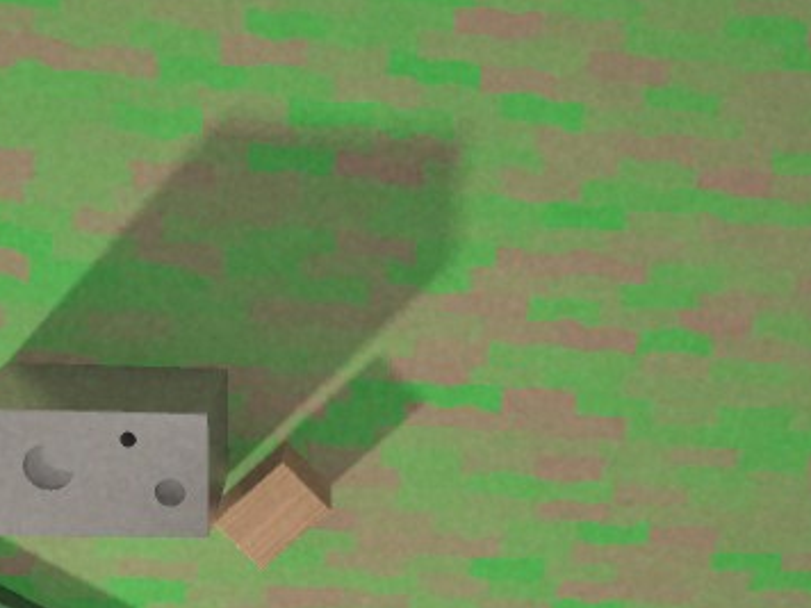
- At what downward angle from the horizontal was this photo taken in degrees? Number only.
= 79
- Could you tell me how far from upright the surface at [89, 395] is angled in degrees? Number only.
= 0
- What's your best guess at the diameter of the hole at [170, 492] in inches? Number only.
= 0.4
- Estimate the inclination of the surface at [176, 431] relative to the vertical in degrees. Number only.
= 90
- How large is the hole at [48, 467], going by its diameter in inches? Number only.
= 0.7
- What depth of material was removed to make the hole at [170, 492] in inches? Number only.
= 0.3
